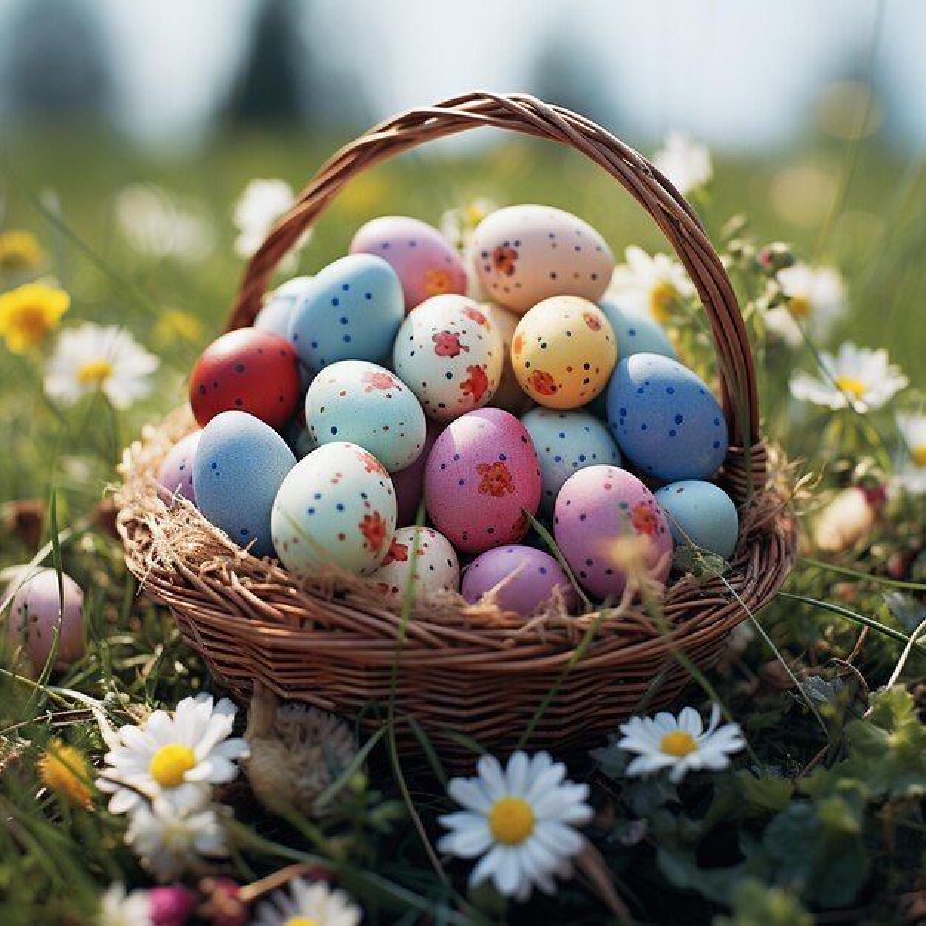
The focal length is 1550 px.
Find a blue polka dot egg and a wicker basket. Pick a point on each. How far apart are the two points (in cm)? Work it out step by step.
Blue polka dot egg: at (666, 419), depth ≈ 61.6 cm
Wicker basket: at (462, 638), depth ≈ 53.1 cm
Difference in the image plane ≈ 11.2 cm
Depth difference = 61.6 - 53.1 = 8.5 cm
Straight-line distance = √(difference in the image plane² + depth difference²) = √(11.2² + 8.5²) = 14.1 cm
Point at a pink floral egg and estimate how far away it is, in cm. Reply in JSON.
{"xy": [482, 480], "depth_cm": 59.2}
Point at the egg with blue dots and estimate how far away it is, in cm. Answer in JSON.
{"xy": [240, 477], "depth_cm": 58.9}
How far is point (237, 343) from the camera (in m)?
0.643
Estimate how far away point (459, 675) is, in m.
0.535
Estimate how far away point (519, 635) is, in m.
0.536
